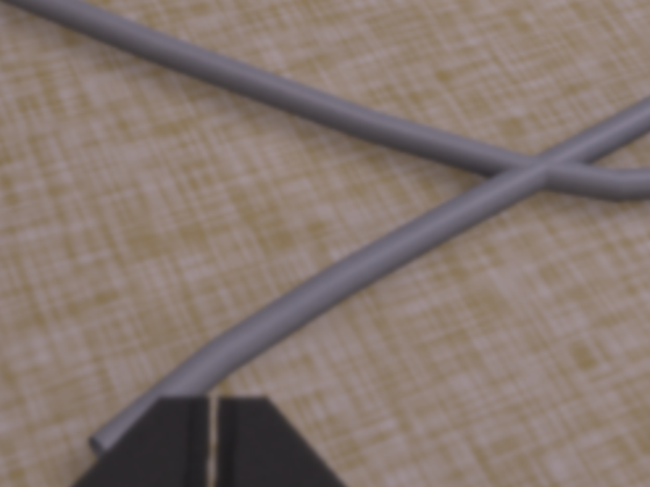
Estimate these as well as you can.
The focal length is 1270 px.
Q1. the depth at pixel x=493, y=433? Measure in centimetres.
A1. I'd say 19.0 centimetres.

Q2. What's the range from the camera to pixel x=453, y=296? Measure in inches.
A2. Roughly 8.0 inches.

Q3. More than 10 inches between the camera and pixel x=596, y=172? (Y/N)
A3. N

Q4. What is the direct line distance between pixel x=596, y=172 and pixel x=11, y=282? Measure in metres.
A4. 0.097 metres or so.

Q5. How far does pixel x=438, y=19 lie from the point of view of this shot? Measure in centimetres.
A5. It's roughly 23.7 centimetres from the lens.

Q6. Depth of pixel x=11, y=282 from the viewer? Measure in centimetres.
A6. It's 19.0 centimetres away.

